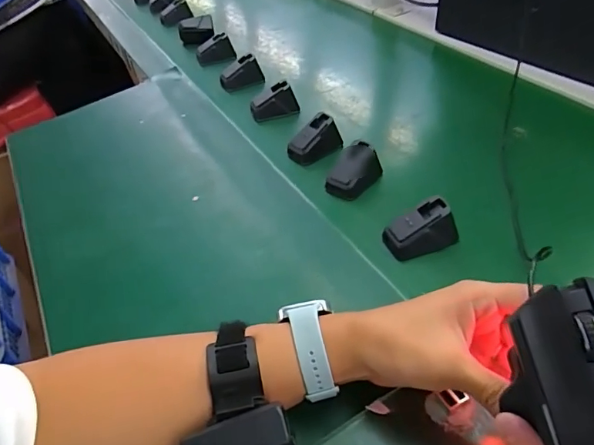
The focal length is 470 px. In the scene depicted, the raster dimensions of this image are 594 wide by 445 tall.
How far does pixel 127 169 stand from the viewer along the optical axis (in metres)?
0.630

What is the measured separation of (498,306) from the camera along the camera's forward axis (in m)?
0.304

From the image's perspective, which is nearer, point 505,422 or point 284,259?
point 505,422

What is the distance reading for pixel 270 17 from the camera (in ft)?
4.124

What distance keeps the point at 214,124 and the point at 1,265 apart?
58.0 cm

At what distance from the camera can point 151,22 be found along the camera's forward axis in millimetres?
1051

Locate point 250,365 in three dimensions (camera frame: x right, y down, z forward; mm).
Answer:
(-32, 98, 320)

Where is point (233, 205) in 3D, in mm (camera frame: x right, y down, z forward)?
(-73, -20, 543)

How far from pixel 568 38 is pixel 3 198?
112.2 cm

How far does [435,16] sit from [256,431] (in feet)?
2.620

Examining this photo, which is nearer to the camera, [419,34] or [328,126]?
[328,126]

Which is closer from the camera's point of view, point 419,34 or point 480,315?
point 480,315

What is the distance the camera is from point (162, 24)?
100.3 centimetres

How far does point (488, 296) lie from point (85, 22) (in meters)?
1.461

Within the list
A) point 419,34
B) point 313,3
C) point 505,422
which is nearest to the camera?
point 505,422

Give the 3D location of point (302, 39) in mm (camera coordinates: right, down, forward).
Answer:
(13, -471, 1209)

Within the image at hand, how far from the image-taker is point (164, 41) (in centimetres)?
100.6

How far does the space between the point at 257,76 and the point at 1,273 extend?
617mm

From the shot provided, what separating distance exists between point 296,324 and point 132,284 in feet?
0.692

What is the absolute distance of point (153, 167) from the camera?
625 millimetres

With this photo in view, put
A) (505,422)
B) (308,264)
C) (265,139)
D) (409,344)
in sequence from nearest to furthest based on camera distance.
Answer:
1. (505,422)
2. (409,344)
3. (308,264)
4. (265,139)

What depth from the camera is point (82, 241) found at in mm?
530

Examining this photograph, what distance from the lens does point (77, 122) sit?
729mm
